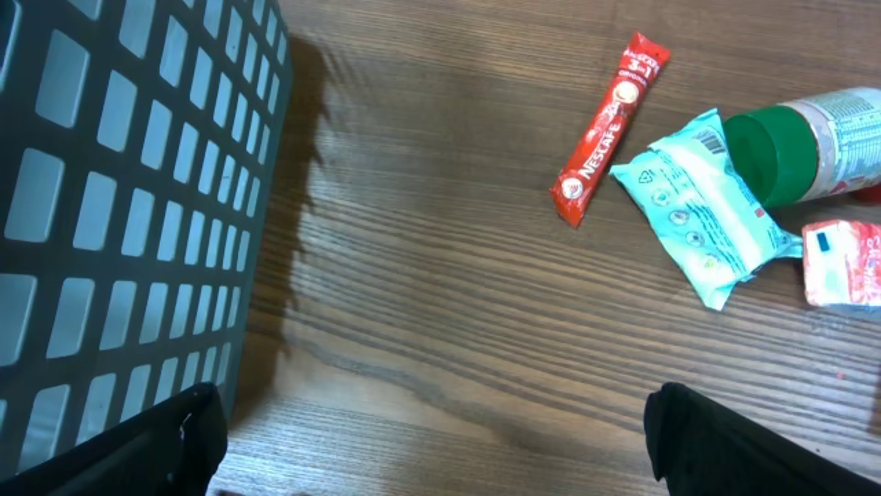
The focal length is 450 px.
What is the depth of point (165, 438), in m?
0.076
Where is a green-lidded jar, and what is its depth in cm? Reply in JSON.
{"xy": [803, 142], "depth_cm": 26.5}
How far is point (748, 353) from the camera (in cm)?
31.6
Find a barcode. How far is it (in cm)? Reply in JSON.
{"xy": [708, 137], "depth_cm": 30.2}
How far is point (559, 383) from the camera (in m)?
0.320
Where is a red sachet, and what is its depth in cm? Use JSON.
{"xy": [647, 55], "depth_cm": 33.4}
